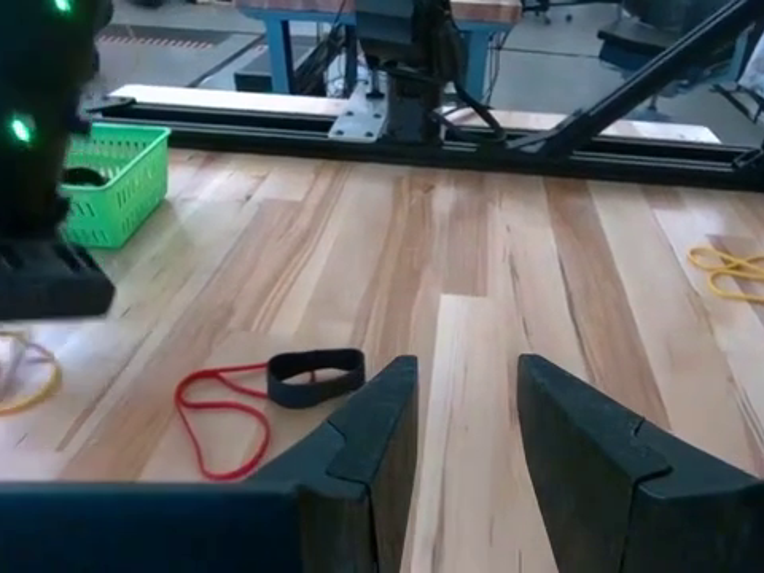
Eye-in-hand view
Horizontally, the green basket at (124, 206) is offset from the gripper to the left.
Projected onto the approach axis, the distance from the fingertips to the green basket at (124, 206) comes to 27.9 centimeters.
